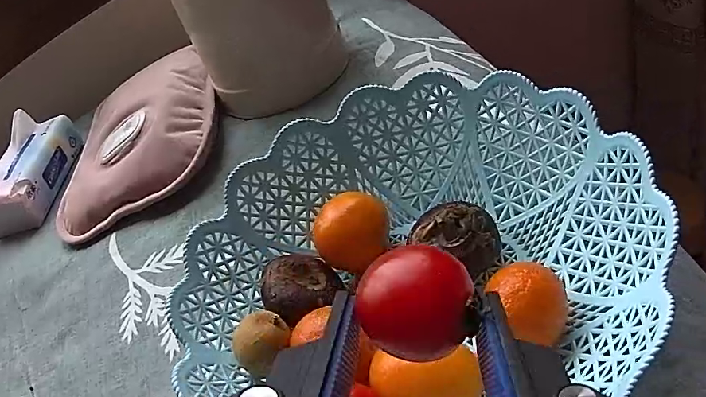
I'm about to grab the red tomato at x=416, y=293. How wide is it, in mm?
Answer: 27
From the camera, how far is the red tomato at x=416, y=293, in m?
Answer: 0.110
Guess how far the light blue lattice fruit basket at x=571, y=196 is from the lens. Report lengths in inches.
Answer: 8.8
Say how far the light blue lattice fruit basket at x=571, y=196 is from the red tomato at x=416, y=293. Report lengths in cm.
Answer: 13.6
